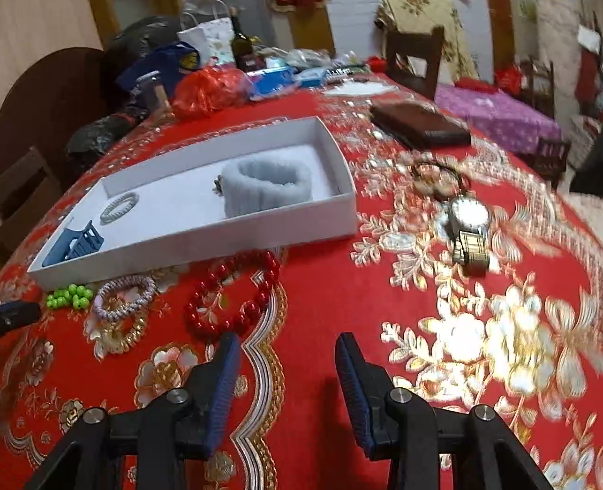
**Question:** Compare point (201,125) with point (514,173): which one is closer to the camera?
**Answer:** point (514,173)

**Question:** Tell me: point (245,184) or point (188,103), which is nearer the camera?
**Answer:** point (245,184)

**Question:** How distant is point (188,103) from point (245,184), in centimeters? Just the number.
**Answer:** 64.1

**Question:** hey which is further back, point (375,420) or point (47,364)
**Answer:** point (47,364)

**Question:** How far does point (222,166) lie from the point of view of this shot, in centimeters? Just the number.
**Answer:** 35.4

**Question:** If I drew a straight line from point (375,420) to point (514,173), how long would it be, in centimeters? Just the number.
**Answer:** 30.8

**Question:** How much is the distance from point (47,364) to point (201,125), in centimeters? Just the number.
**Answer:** 57.8

